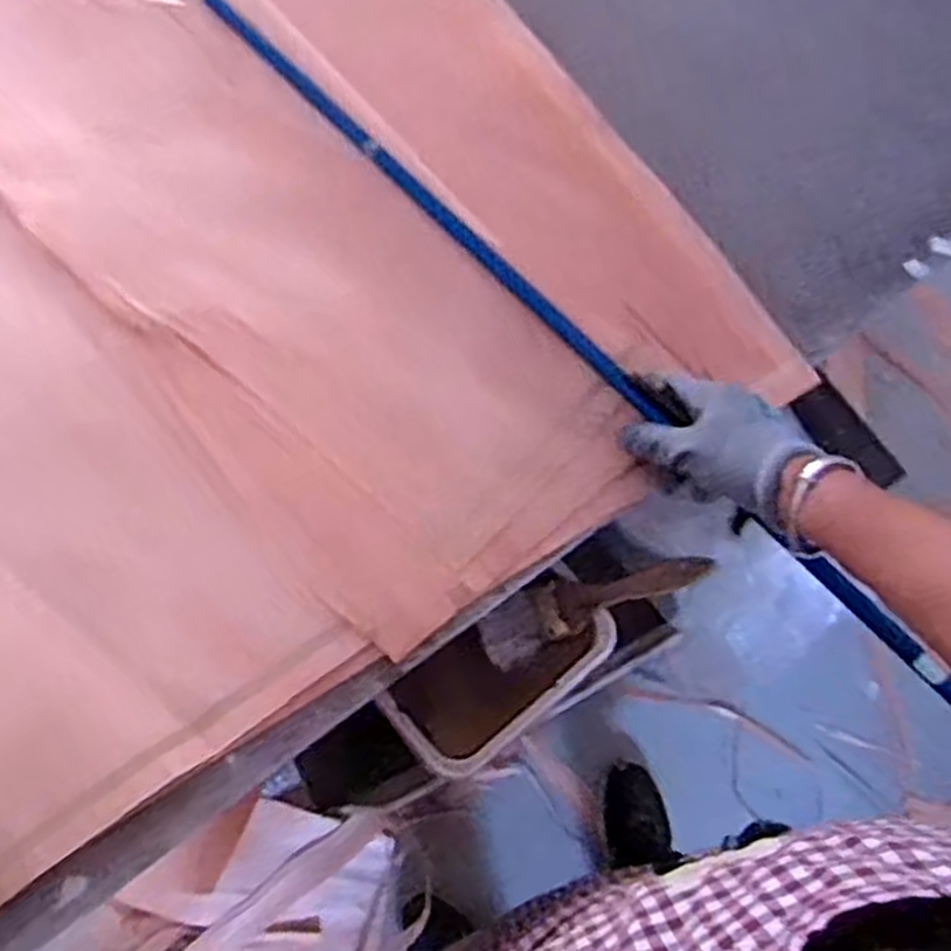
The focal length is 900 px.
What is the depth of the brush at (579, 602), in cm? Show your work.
Opposite edges: (492, 665), (709, 559)
Actual span parallel to the image plane ≈ 18.5 cm
Span in the image = √((709 − 492)² + (665 − 559)²) = 242 px
Distance from the camera = focal length × actual span ÷ span in the image = 900 × 18.5 ÷ 242 = 68.8 cm
